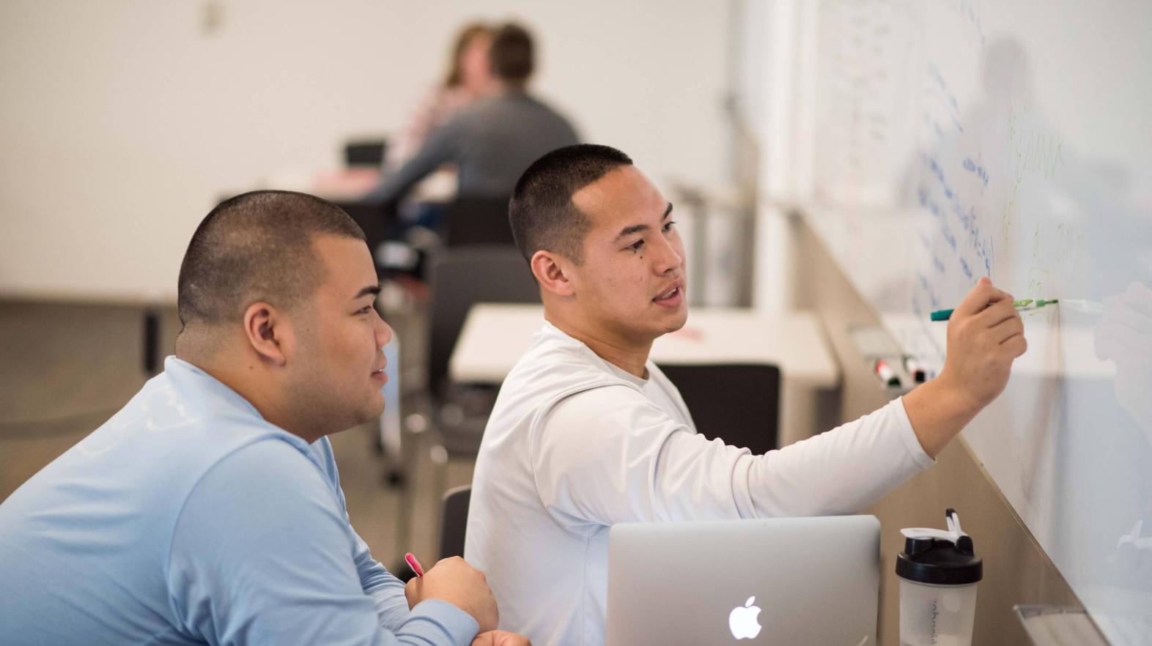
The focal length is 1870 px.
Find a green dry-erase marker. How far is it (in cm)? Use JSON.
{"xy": [1014, 304], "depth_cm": 190.2}
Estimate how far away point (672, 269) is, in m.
2.227
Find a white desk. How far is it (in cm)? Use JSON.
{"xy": [687, 344], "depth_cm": 339.7}
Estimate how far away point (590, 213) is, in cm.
225.3
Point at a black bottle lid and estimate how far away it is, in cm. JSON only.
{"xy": [939, 557], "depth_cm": 186.2}
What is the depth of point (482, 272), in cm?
391.8
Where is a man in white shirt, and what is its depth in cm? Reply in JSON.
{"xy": [640, 422], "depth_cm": 202.8}
